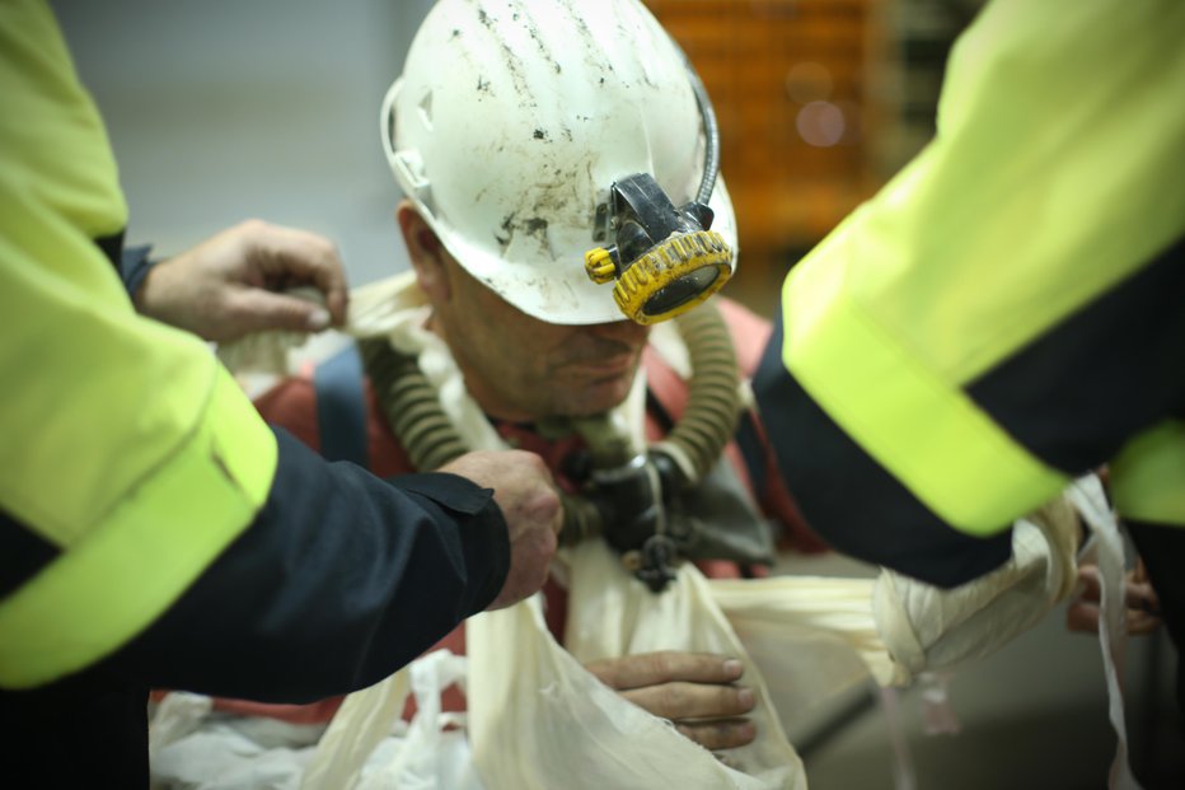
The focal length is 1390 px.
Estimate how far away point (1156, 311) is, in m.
0.648
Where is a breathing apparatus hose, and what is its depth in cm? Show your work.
Pixel: (580, 514)
Endpoints: (385, 415), (736, 407)
Apparent size = √((736 - 385)² + (415 - 407)²) = 351 px
True size ≈ 27.3 cm
Depth = focal length · true size / apparent size = 1390 · 27.3 / 351 = 108.1 cm
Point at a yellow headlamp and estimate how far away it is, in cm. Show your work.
Pixel: (661, 238)
Endpoints: (638, 322), (702, 83)
Apparent size = √((702 - 638)² + (322 - 83)²) = 247 px
True size ≈ 15.6 cm
Depth = focal length · true size / apparent size = 1390 · 15.6 / 247 = 87.8 cm
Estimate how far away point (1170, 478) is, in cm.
67.9
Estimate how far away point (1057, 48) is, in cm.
64.3
